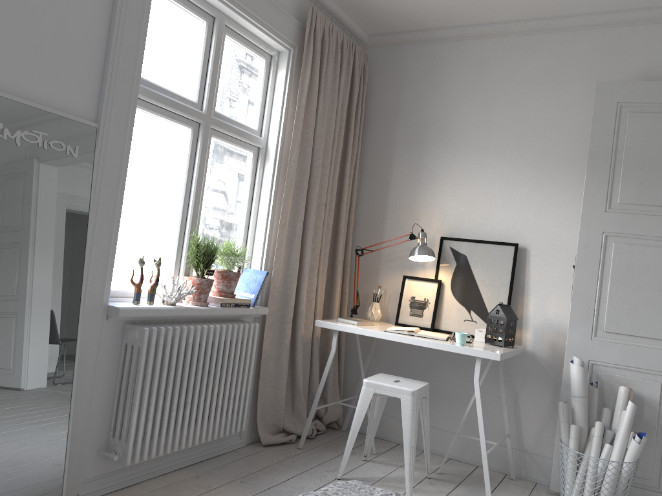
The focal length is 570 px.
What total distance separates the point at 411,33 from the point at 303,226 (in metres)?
1.59

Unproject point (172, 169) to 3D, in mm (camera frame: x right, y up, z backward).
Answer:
(-791, 381, -2856)

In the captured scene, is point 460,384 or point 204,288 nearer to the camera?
point 204,288

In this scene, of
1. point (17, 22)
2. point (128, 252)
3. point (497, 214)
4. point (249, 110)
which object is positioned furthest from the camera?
point (497, 214)

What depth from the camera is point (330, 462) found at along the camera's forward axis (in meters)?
3.25

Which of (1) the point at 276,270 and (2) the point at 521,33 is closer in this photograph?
(1) the point at 276,270

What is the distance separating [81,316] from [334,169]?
202 cm

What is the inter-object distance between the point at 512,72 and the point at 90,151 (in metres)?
2.64

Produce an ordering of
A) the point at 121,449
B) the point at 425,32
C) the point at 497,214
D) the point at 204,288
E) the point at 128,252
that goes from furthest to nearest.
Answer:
the point at 425,32
the point at 497,214
the point at 204,288
the point at 128,252
the point at 121,449

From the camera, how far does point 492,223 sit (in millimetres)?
3640

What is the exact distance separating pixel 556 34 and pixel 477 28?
0.49 m

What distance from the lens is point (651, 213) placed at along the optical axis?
3127mm

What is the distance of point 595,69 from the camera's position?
343 centimetres

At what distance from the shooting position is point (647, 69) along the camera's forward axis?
10.8 ft

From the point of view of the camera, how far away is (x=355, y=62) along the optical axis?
3944 millimetres

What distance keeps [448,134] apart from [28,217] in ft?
8.75

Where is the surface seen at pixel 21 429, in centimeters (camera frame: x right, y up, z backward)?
(-110, -66, -204)

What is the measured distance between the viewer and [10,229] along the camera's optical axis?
1990mm

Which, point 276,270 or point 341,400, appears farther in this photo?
point 341,400

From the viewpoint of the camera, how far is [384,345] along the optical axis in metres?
3.92

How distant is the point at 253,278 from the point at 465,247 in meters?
1.37

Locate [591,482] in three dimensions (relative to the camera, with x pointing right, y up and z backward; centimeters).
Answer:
(129, -117, -285)

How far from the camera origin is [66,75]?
2177 millimetres
